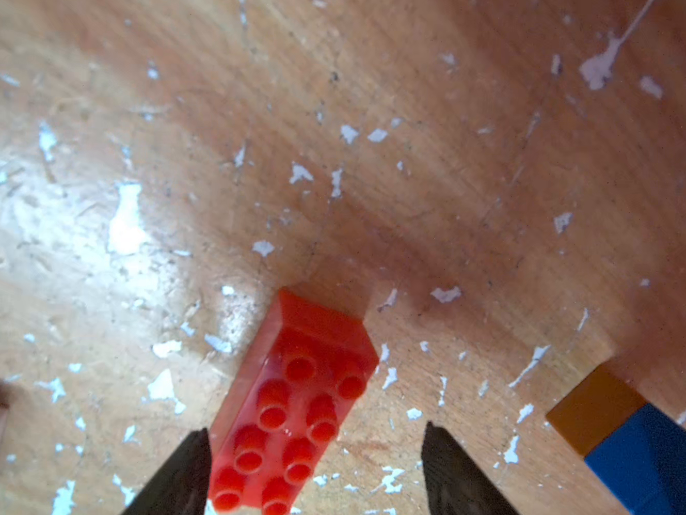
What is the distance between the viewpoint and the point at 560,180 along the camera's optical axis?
117 millimetres

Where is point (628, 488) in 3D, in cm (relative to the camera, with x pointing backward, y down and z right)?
(-12.8, 7.4, 9.7)

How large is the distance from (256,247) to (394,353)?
0.204 ft

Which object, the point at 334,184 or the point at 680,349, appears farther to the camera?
the point at 680,349

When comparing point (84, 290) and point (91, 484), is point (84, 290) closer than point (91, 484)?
Yes

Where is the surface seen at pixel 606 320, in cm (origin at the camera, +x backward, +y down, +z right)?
(-14.6, 2.3, 10.3)

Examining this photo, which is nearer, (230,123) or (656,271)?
(230,123)

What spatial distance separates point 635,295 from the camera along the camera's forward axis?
0.473 ft

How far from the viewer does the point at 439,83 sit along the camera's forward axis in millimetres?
96

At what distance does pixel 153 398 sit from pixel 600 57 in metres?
0.168

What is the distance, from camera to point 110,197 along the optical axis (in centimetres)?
8.6

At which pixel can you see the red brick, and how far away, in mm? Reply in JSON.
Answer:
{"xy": [303, 404], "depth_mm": 99}

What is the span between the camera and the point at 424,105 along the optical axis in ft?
0.319

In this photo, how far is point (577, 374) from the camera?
0.506ft

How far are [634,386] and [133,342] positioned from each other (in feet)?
0.674

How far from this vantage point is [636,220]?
0.130m

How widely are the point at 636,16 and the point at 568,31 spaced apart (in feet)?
0.069

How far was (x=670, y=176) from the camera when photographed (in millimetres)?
127
